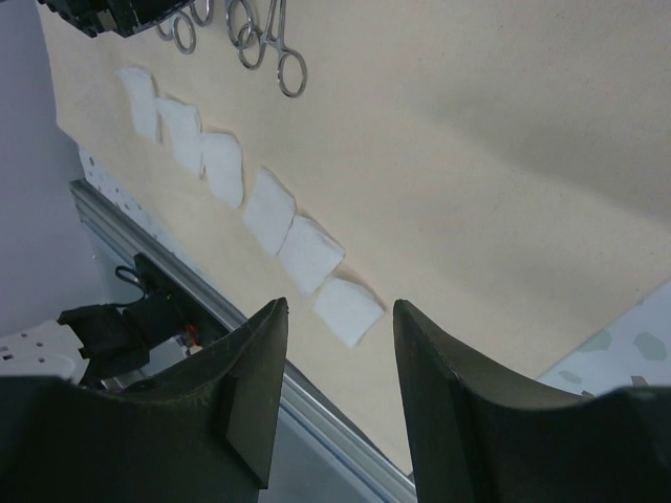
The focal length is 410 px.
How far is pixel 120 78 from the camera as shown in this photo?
0.40 metres

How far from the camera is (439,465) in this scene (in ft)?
0.26

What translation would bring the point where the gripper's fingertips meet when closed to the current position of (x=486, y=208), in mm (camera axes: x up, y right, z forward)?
(44, 76, 65)

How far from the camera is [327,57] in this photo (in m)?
0.24

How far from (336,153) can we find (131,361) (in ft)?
1.25

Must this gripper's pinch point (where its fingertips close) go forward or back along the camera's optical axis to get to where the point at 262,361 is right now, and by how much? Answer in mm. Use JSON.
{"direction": "back", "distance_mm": 46}

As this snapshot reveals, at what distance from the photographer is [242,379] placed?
0.275ft

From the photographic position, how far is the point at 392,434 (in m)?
0.36

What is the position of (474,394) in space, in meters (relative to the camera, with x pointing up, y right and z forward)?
(-0.021, 0.021, 0.065)

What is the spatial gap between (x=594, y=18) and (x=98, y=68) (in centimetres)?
45.2

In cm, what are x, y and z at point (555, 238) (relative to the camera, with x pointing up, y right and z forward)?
(1.0, 10.2, 19.9)

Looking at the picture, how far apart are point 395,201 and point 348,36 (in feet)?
0.32

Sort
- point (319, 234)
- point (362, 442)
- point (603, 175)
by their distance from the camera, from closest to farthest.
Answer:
point (603, 175), point (319, 234), point (362, 442)

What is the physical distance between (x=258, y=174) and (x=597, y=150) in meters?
0.23

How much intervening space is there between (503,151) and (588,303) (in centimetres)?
8.6

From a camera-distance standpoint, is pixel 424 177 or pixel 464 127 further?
pixel 424 177

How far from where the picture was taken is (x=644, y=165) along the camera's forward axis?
163 millimetres

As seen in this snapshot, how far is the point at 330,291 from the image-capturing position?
323 mm

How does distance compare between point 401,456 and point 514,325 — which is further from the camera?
point 401,456

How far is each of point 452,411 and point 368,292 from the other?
0.751ft

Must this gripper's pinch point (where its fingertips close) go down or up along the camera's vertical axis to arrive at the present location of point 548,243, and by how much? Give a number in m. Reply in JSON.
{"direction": "up", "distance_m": 0.025}

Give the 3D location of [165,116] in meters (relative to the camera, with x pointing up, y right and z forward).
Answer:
(0.130, -0.165, 0.377)

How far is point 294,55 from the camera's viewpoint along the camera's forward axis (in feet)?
0.83

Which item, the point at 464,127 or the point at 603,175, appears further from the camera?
the point at 464,127

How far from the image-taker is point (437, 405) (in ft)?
0.27

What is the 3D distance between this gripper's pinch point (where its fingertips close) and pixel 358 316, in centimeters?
16.9

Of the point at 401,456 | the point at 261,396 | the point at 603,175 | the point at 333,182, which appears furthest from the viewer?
the point at 401,456
